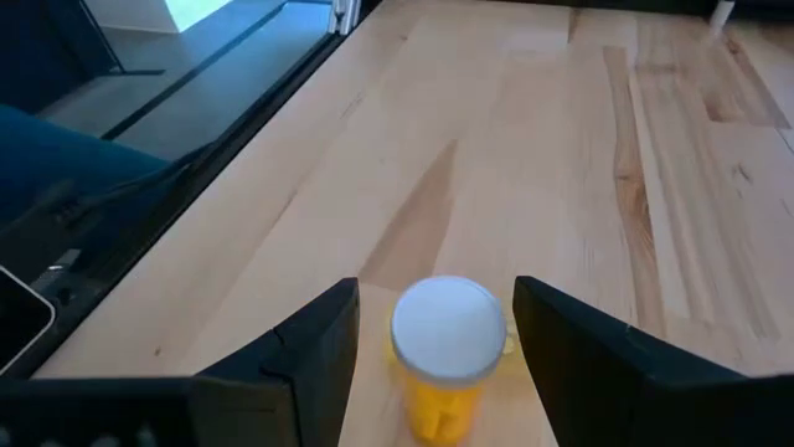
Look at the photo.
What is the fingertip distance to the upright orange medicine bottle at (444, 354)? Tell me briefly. roughly 24 mm
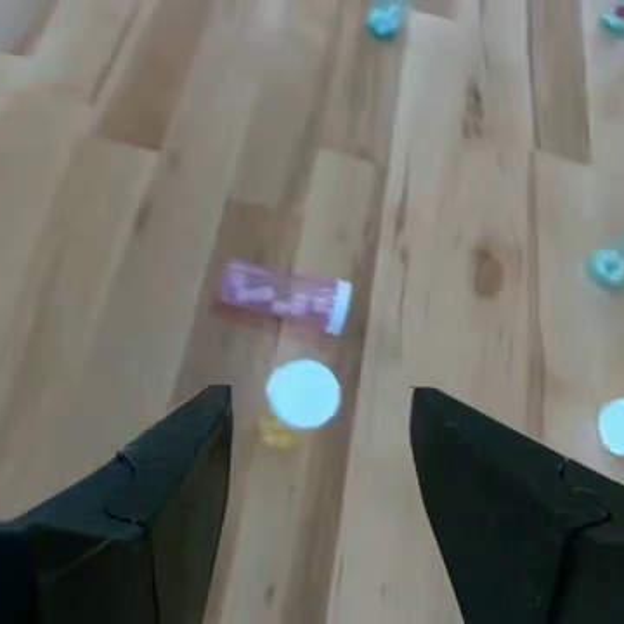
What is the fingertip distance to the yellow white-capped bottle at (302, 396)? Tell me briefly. roughly 102 mm
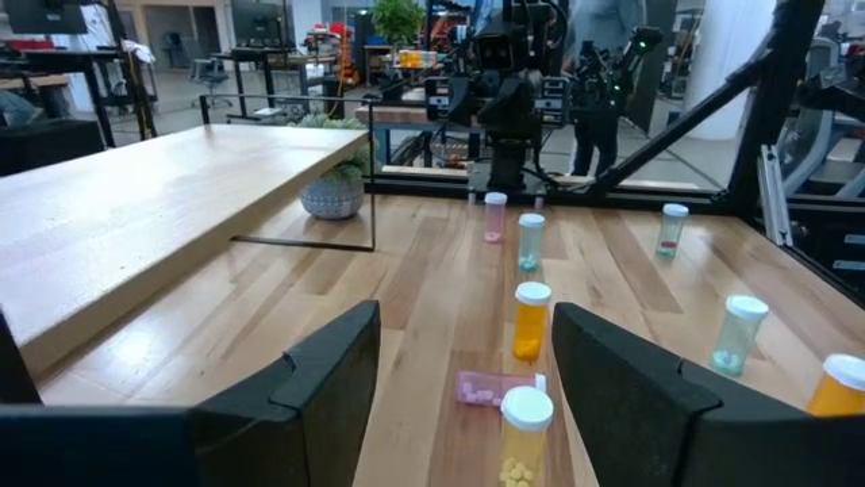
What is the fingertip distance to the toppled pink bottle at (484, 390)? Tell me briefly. roughly 234 mm
